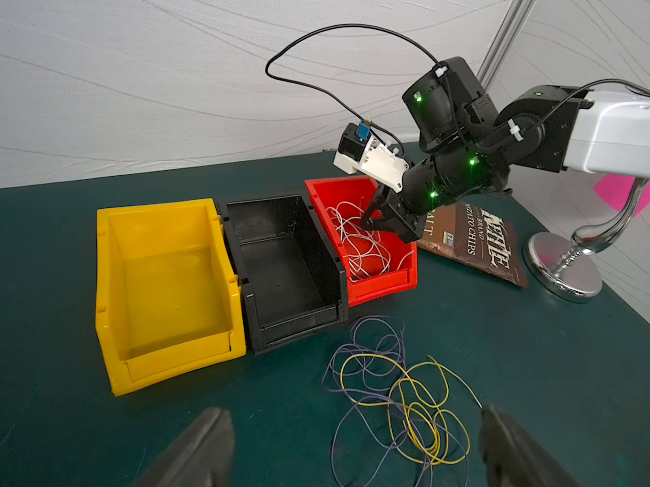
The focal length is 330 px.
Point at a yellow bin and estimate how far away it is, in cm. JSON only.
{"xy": [169, 313], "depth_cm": 38.4}
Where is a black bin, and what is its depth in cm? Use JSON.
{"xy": [287, 262], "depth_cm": 47.6}
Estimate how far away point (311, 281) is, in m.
0.47
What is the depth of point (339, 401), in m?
0.37
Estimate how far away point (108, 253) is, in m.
0.33
